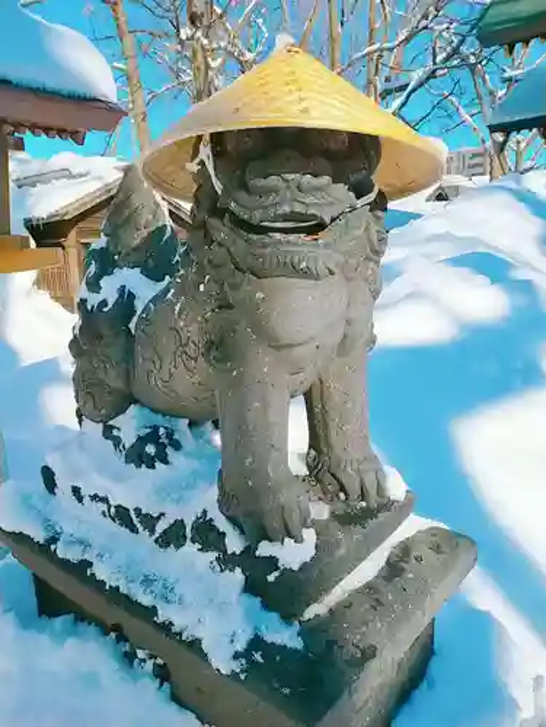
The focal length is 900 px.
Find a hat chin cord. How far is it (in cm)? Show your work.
Position in the image: (206, 163)
Opposite edges: (201, 138), (219, 195)
Size in the image = √((219 - 201)² + (195 - 138)²) = 60 px
True size ≈ 9.7 cm
Depth = focal length · true size / size in the image = 900 · 9.7 / 60 = 145.5 cm
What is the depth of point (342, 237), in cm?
148.8
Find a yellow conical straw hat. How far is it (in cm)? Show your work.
Position in the image: (293, 108)
Opposite edges: (168, 131), (444, 151)
Size in the image = √((444 - 168)² + (151 - 131)²) = 277 px
True size ≈ 42.4 cm
Depth = focal length · true size / size in the image = 900 · 42.4 / 277 = 137.8 cm
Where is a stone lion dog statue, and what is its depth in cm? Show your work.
Position in the image: (259, 284)
Opposite edges: (229, 515), (294, 48)
Size in the image = √((294 - 229)² + (515 - 48)²) = 472 px
True size ≈ 80.5 cm
Depth = focal length · true size / size in the image = 900 · 80.5 / 472 = 153.5 cm
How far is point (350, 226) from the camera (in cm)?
149.1
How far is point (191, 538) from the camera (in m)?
1.668
